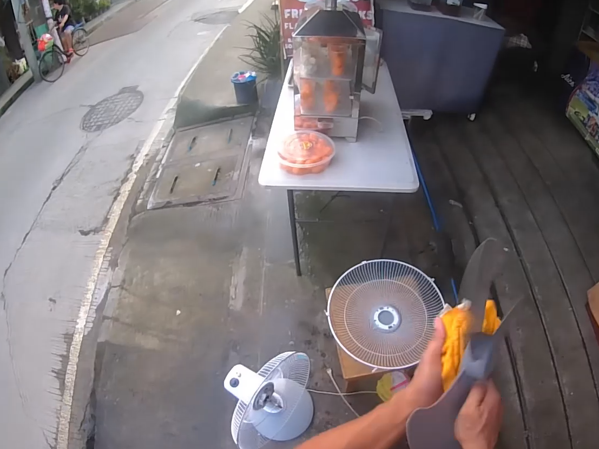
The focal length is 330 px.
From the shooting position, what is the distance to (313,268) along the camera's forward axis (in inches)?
70.84

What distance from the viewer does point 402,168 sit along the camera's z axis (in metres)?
1.239

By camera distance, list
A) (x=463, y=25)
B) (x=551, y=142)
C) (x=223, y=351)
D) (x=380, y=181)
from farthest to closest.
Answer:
1. (x=551, y=142)
2. (x=463, y=25)
3. (x=223, y=351)
4. (x=380, y=181)

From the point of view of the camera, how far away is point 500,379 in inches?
48.46

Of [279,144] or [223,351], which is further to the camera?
[223,351]

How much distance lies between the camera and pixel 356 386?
1.380 meters

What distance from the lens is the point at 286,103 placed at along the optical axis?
1531mm

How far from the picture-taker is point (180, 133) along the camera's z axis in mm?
3005

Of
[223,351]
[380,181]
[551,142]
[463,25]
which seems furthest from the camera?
[551,142]

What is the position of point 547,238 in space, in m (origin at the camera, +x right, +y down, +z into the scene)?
(1.473, 0.067, 1.589)

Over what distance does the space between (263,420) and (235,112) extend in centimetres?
253.1

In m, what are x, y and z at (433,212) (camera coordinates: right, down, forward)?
(0.820, -0.082, 1.932)

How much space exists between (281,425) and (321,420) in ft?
0.878

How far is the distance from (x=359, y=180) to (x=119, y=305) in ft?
5.461

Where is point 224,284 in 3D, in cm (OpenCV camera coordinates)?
(-42.4, 33.0, 181.2)

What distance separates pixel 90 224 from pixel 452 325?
278.1 cm

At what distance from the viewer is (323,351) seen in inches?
59.45

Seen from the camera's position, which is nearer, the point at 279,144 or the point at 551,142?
the point at 279,144

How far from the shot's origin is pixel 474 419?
0.356m

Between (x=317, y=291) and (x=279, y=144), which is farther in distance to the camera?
(x=317, y=291)

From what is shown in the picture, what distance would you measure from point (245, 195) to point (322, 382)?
133.4cm

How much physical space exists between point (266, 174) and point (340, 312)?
1.852ft

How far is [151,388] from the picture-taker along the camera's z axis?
1.458 meters
